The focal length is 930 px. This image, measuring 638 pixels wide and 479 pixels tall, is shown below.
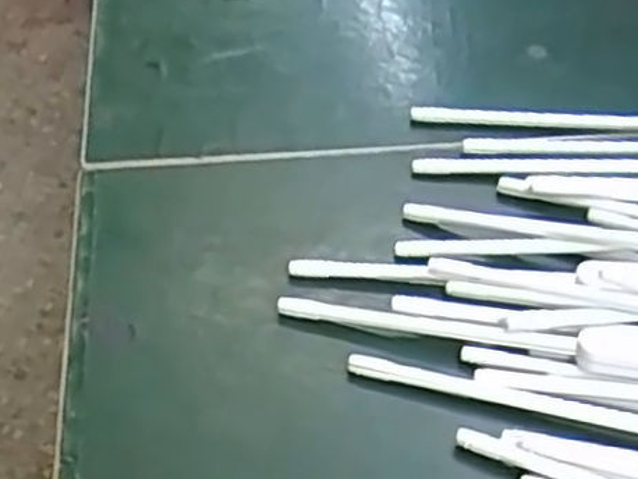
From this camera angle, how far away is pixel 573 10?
443 mm

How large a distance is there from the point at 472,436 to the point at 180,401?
0.306 feet

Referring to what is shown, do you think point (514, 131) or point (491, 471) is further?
point (514, 131)

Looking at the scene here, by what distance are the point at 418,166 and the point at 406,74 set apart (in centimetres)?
6.1

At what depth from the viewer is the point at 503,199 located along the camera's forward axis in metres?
0.353

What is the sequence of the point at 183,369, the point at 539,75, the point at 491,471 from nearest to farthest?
the point at 491,471, the point at 183,369, the point at 539,75

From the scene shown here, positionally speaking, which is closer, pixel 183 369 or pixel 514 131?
pixel 183 369

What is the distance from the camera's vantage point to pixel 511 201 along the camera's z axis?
35.2cm

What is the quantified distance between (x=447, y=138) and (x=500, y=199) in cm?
3.9

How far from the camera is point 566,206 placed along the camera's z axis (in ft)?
1.141

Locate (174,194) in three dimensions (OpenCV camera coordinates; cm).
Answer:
(-5.4, -1.7, 36.3)

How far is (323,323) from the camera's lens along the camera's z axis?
1.028 ft

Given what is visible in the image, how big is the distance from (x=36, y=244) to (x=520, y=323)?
3.627 ft

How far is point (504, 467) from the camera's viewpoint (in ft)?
0.903

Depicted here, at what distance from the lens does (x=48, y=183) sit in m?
1.371

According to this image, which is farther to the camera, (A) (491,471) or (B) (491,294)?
(B) (491,294)

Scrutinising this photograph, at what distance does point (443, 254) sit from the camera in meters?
0.332

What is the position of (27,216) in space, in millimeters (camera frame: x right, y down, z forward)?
(-405, -30, 1343)

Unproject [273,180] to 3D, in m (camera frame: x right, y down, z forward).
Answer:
(-0.017, -0.023, 0.370)

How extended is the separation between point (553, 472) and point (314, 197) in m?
0.145

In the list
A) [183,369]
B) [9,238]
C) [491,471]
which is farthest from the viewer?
[9,238]

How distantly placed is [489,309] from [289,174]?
10.7cm

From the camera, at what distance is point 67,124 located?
1.448 meters
